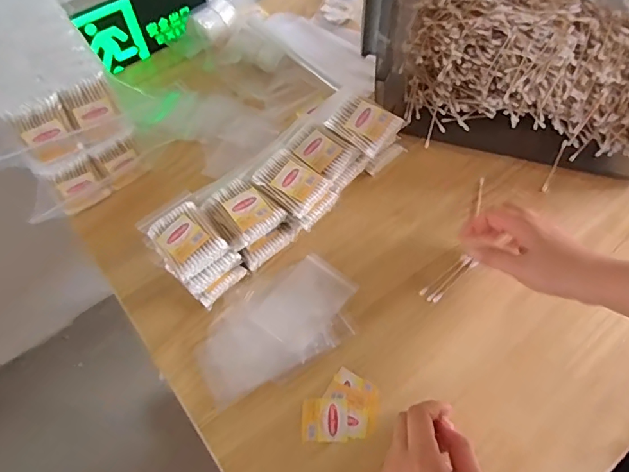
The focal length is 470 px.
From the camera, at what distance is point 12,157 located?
501 mm

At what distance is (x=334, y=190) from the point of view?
533 mm

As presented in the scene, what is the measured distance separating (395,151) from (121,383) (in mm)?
775

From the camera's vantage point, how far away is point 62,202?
0.555 metres

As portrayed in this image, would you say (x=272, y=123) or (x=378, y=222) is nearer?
(x=378, y=222)

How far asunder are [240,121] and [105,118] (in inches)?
6.77

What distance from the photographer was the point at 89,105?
511 millimetres

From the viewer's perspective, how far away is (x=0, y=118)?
0.473 metres

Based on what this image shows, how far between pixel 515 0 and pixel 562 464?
1.658ft

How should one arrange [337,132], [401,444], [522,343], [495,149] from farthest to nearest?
[495,149] → [337,132] → [522,343] → [401,444]

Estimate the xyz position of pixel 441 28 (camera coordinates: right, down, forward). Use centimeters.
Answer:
(15.6, -25.4, 58.0)

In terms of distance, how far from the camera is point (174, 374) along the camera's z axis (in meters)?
0.473

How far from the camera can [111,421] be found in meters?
0.966

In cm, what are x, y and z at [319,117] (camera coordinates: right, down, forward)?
(0.6, -14.0, 55.8)

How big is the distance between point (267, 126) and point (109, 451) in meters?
0.735

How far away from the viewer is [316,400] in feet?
1.507

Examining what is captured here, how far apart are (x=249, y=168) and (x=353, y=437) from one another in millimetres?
300

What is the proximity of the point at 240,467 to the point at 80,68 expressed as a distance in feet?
1.427

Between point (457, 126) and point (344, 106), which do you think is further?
point (457, 126)

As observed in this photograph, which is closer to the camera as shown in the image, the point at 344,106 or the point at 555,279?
the point at 555,279

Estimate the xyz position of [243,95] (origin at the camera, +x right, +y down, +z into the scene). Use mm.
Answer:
(-99, -197, 665)

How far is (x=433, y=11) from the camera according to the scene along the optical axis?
59.6 centimetres

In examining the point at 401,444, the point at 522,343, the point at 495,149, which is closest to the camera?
the point at 401,444
